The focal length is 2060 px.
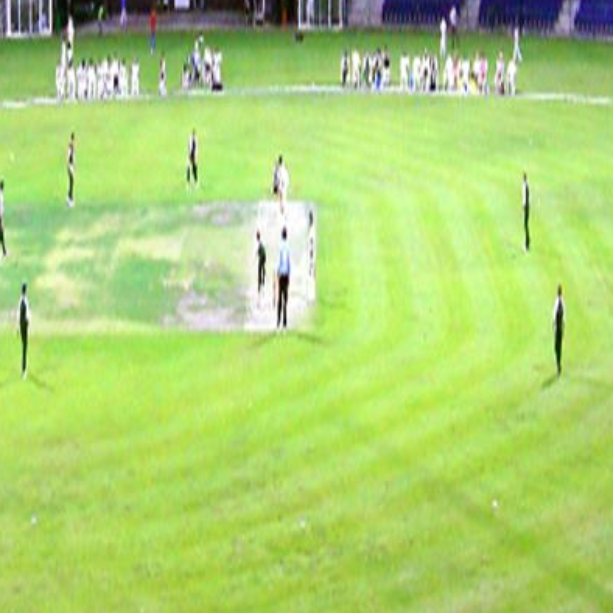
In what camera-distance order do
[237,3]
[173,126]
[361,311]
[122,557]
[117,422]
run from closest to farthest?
[122,557], [117,422], [361,311], [173,126], [237,3]

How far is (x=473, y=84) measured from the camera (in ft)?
194

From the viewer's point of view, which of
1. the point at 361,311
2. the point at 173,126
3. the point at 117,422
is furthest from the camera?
the point at 173,126

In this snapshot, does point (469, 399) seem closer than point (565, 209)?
Yes

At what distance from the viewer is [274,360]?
3283cm

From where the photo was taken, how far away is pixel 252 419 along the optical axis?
30.1 meters

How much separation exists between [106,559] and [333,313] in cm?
1117

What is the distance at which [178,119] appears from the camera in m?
55.1

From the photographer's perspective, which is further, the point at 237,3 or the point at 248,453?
the point at 237,3

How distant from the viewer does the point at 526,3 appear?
237 feet

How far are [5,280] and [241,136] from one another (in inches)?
596

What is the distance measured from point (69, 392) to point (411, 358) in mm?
5447

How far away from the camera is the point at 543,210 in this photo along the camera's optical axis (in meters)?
42.9

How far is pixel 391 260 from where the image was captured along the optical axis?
3899 centimetres

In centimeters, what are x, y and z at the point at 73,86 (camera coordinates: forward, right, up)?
(5906, -671, 634)

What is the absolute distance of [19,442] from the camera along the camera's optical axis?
2926 centimetres

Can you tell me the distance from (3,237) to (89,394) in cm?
1036

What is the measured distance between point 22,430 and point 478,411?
6601 mm

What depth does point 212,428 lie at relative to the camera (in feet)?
97.5

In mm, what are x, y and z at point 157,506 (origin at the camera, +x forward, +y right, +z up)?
(26775, -1918, -2571)

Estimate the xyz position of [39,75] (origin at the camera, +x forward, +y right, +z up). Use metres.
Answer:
(63.45, -8.28, 7.15)

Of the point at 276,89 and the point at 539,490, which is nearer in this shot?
the point at 539,490

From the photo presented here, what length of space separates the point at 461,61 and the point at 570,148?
14541mm
